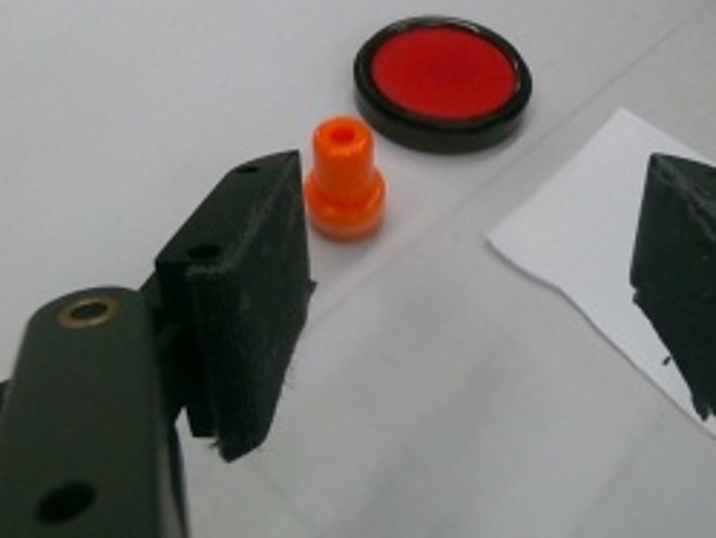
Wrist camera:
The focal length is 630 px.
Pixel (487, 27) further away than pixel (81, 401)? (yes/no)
Yes.
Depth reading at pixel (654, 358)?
18.0 centimetres.
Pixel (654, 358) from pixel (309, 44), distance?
18.3 centimetres.
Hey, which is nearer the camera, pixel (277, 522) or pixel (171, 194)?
Pixel (277, 522).
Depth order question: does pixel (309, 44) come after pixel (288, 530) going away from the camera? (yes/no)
Yes.
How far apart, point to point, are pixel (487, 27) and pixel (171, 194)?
15.7 centimetres.
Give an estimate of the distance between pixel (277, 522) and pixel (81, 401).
10.5 centimetres.
